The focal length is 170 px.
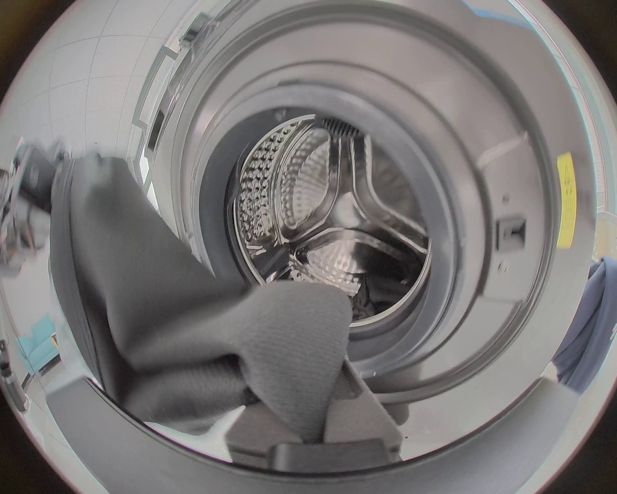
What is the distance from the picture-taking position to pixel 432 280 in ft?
0.309

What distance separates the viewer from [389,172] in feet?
1.102

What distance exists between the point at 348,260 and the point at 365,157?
26.7cm

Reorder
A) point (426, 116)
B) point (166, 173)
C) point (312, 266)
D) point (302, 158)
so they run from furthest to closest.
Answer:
point (312, 266)
point (302, 158)
point (166, 173)
point (426, 116)

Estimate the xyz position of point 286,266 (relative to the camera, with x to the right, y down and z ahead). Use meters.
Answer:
(-0.072, 0.062, 0.522)

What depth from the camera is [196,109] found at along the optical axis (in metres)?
0.144

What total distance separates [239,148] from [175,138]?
0.393 feet

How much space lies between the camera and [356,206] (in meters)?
0.376

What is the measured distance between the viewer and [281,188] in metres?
0.487

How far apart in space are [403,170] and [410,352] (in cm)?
14.9

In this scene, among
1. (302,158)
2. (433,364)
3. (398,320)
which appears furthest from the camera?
(302,158)

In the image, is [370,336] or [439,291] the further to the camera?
[370,336]

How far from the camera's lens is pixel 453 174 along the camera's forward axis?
0.232ft

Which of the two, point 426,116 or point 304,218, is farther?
point 304,218

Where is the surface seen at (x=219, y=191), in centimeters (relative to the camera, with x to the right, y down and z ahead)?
(-13.3, -8.1, 22.1)

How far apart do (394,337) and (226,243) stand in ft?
0.943

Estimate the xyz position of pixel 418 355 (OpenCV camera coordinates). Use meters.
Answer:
(0.100, 0.100, 0.119)

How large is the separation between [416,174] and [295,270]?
487 millimetres

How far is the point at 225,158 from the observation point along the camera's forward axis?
0.176 meters

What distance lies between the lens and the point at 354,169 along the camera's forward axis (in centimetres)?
35.2

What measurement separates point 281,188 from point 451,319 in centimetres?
49.4

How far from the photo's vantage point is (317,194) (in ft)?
1.395

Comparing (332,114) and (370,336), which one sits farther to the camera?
(370,336)
